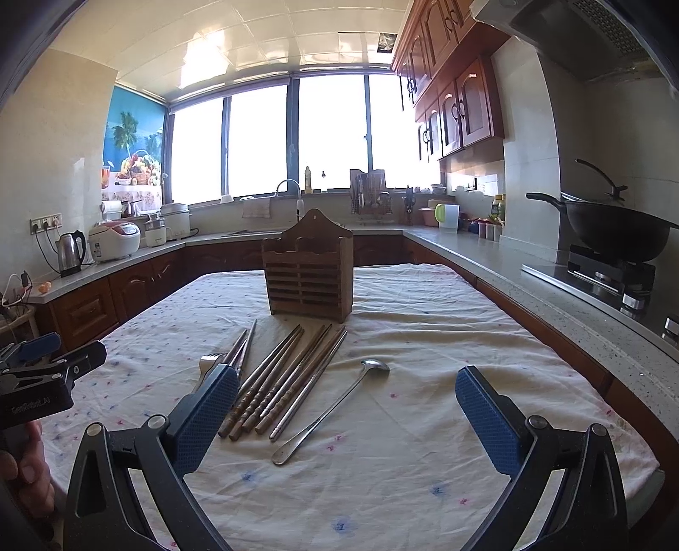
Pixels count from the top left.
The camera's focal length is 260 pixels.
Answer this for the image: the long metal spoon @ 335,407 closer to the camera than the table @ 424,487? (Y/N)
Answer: N.
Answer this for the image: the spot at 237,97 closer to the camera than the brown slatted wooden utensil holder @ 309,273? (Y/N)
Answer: N.
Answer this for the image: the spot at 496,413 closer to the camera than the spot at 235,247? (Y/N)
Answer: Y.
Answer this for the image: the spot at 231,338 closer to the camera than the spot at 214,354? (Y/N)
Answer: N.
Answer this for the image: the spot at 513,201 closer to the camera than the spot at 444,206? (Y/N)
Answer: Y.
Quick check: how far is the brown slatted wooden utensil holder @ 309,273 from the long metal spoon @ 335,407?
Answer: Around 238 mm.
